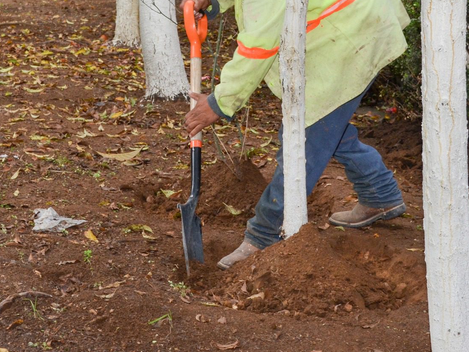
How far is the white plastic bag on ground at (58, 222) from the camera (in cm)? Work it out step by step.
Edges: (34, 220), (86, 221)
Physical size: about 26.8 cm
Apparent size = sqrt((86 - 34)^2 + (221 - 220)^2) = 52 px
Focal length: about 860 px
Distance = focal length * physical size / apparent size = 860 * 26.8 / 52 = 443.2 cm
